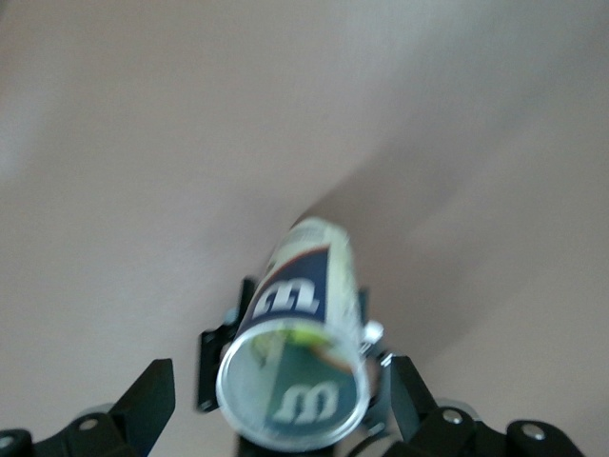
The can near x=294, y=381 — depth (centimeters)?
19.5 cm

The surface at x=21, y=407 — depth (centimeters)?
46.0 cm

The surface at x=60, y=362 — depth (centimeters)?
43.5 cm

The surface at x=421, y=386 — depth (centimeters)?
12.4 cm

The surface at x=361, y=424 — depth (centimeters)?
24.7 cm

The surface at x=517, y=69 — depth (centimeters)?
31.5 cm

